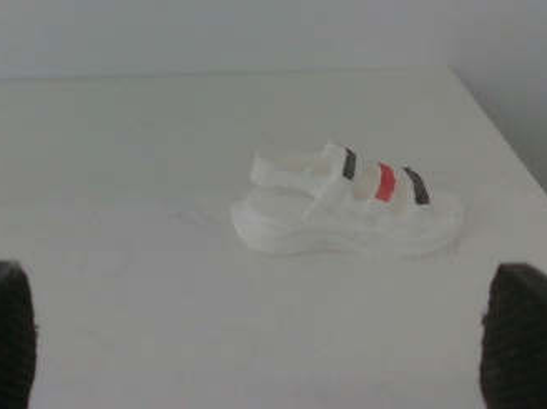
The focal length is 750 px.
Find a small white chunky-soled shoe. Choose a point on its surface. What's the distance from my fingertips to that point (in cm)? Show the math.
Where the fingertips would meet: pixel (263, 310), depth ≈ 11.9 cm
Small white chunky-soled shoe: pixel (326, 203), depth ≈ 42.0 cm
Forward = object depth - fingertip depth = 42.0 - 11.9 = 30.1 cm
Right of the fingertips ≈ 5.2 cm
Down from the fingertips ≈ 2.1 cm
Distance = √(forward² + right² + down²) = √(30.1² + 5.2² + 2.1²) = 30.6 cm
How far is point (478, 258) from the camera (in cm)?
41.9
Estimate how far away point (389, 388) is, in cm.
33.7
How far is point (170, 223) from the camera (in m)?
0.45
